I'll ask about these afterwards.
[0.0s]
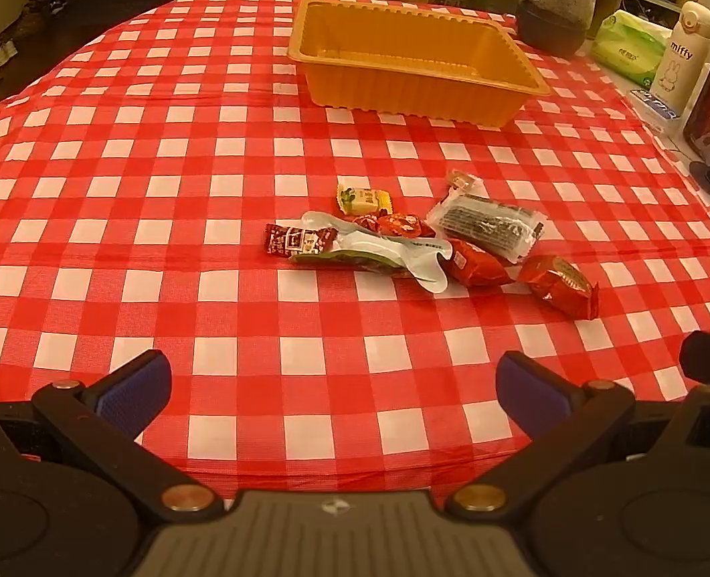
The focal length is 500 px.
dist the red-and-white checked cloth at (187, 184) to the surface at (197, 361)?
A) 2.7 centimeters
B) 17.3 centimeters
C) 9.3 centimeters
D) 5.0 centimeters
B
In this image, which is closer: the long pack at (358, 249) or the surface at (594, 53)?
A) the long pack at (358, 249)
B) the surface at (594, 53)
A
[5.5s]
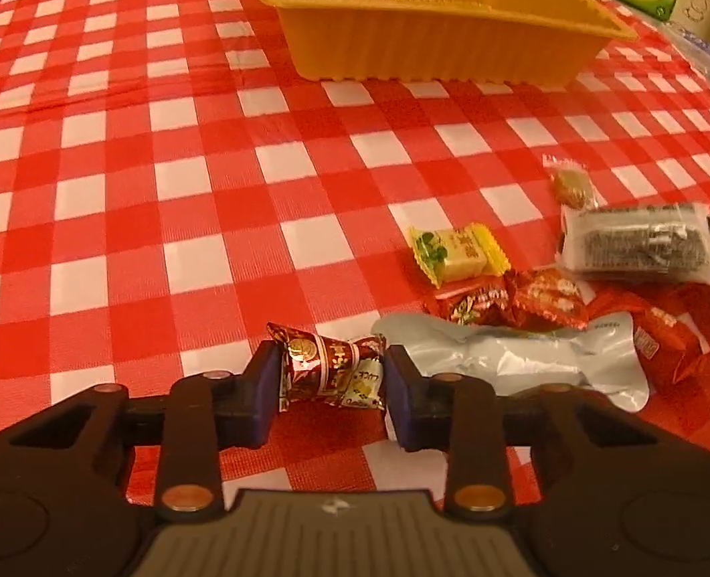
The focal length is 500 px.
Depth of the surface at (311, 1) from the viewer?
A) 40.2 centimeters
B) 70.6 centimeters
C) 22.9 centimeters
C
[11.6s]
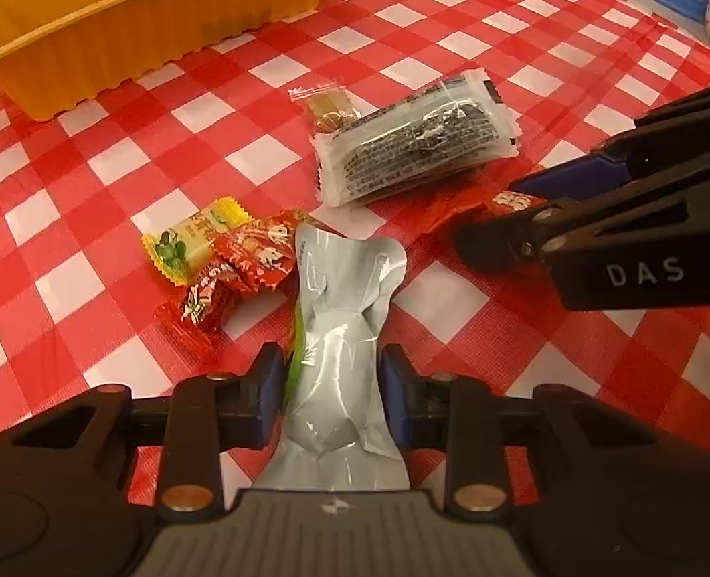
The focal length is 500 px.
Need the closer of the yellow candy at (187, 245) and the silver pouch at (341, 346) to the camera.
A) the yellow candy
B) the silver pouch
B
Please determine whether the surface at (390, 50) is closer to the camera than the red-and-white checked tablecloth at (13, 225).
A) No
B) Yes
A
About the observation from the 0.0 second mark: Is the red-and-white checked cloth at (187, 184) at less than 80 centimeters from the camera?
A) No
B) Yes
B
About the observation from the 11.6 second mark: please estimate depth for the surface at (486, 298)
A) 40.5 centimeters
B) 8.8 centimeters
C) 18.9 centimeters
C
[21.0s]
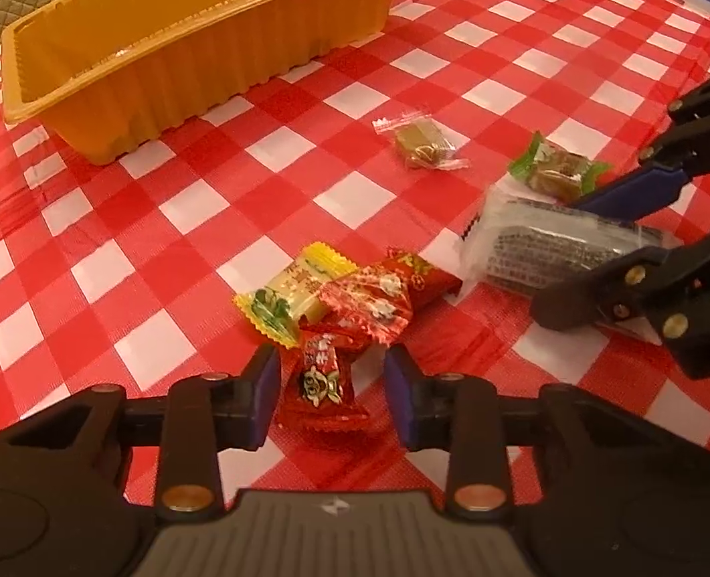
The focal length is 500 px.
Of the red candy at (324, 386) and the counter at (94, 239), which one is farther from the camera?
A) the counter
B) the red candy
A
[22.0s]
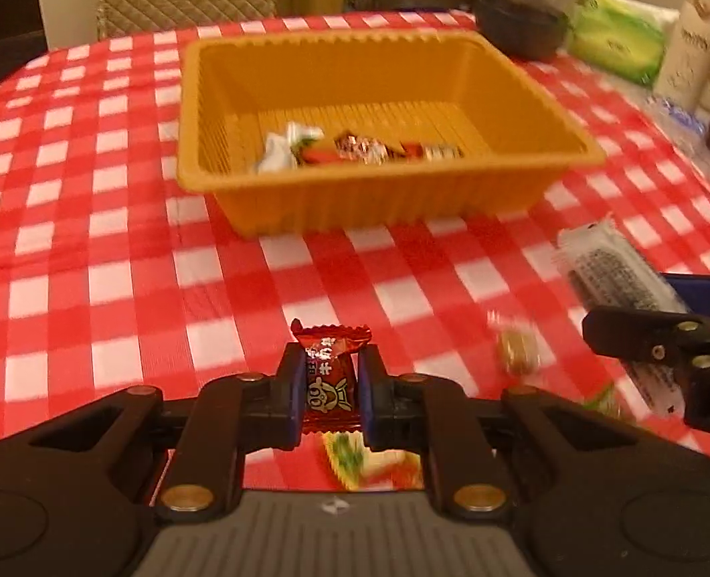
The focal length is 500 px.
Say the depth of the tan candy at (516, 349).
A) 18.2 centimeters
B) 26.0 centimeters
B
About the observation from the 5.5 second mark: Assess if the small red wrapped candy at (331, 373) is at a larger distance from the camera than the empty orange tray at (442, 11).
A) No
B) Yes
A
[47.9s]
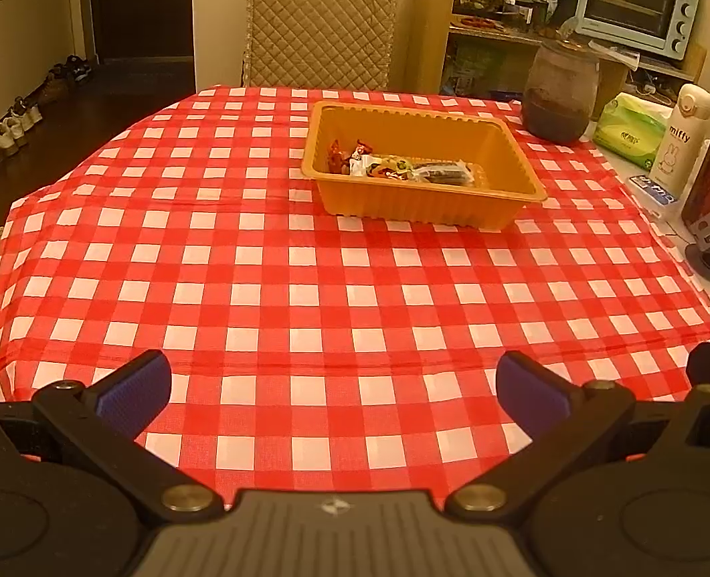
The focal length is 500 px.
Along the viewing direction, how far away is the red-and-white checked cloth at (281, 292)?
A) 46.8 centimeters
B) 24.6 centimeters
A
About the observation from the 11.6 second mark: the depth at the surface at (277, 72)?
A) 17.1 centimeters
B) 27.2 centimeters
B
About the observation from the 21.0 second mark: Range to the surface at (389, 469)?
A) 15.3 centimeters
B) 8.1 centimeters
A
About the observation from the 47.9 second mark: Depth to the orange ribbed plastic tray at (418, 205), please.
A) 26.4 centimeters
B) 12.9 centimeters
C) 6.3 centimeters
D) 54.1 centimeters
D
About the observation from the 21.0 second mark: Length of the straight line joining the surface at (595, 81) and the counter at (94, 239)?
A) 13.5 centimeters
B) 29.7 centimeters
B
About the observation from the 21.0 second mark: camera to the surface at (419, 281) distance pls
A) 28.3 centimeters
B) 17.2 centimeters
B
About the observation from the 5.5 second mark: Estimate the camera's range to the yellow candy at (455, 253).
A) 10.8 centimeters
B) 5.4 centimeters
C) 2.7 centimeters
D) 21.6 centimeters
D
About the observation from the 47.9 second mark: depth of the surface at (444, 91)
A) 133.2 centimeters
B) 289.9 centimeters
A
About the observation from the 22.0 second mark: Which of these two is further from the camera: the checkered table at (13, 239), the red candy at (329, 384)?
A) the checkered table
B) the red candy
A
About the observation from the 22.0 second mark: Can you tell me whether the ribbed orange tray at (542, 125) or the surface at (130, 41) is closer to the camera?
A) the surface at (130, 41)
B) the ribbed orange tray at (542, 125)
B
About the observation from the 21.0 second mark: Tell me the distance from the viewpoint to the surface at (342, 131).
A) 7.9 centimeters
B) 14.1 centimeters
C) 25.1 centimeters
C
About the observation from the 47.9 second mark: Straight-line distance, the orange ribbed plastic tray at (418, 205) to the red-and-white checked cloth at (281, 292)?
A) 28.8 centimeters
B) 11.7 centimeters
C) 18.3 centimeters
C
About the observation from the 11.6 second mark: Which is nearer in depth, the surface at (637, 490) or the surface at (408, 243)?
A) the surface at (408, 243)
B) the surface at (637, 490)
B
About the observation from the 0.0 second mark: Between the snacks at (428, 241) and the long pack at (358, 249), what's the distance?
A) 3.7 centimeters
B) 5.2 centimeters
B
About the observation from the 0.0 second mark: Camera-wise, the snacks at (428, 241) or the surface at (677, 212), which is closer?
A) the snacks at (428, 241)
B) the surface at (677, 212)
A
